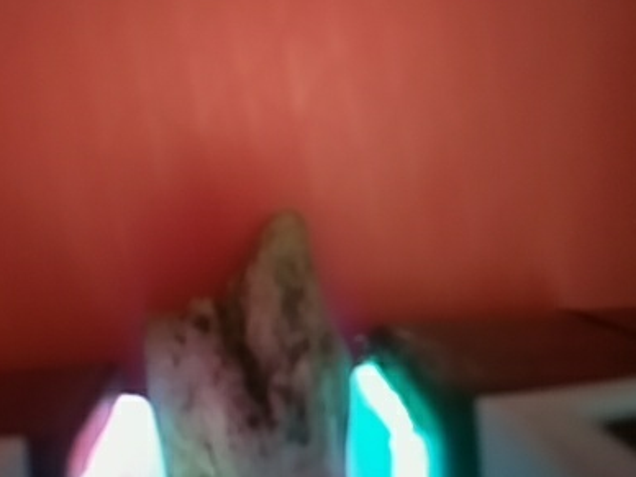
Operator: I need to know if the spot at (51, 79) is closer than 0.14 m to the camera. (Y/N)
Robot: Y.
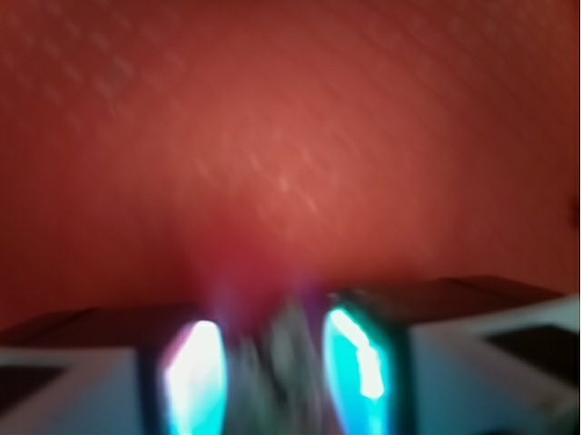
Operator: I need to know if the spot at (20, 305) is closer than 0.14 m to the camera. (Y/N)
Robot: Y.
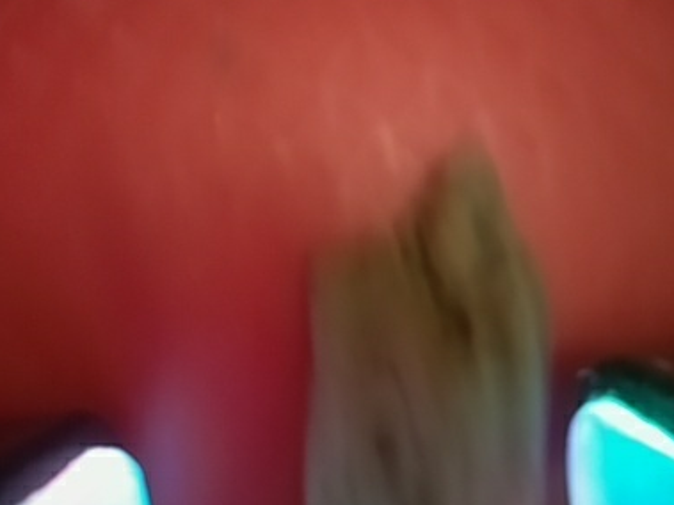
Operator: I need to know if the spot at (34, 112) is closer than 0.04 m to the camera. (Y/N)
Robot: N.
